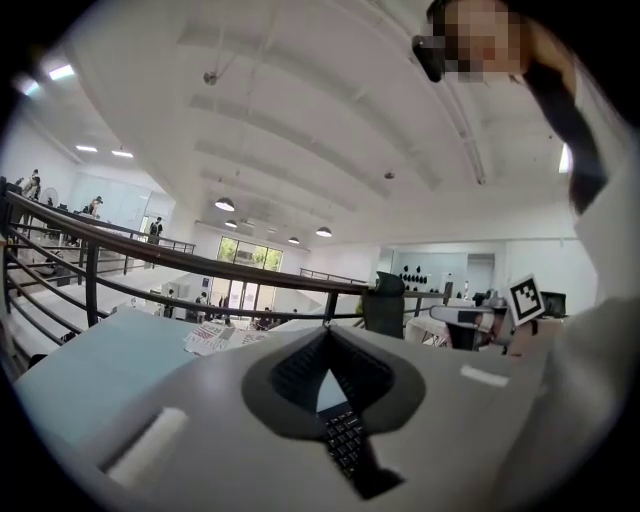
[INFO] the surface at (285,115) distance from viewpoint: 220.2 centimeters
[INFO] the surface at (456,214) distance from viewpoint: 268.3 centimeters
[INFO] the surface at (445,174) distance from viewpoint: 254.8 centimeters
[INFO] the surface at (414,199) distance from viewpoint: 370.5 centimeters
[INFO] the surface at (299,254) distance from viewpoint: 682.7 centimeters
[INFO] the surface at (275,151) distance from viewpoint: 308.9 centimeters
